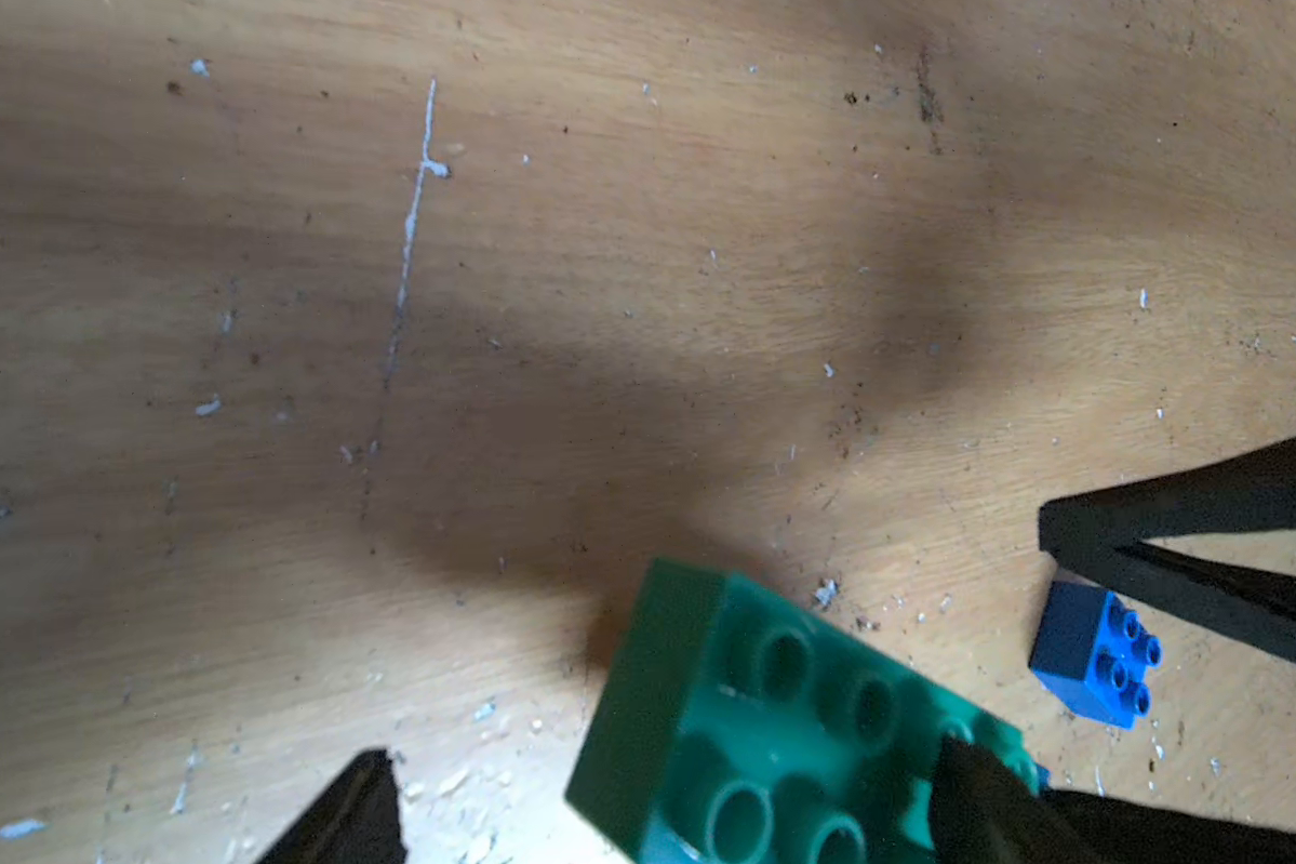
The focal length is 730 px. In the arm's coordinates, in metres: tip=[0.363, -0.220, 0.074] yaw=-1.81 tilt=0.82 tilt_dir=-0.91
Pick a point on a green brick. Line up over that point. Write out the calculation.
Green brick: at (762, 738)
Where the gripper would land: (651, 781)
Error right in the picture ≈ 0.016 m
Error up in the picture ≈ 0.004 m
Picture right, in the arm's axes = (cos(yaw), sin(yaw)) = (cos(-1.81), sin(-1.81)) = (-0.237, -0.972)
Picture up, in the arm's axes = (-sin(yaw), cos(yaw)) = (0.972, -0.237)
Move = error right × picture right + error up × picture up = 0.016 × (-0.237, -0.972) + 0.004 × (0.972, -0.237) = (0.000, -0.017) m
Goal = tip + move = (0.363, -0.220) + (0.000, -0.017) = (0.363, -0.237) m
Length of the move = √(0.000² + (-0.017)²) = 0.017 m
Lined up before moving (within 0.02 m)? 0.017 < 0.02, so yes
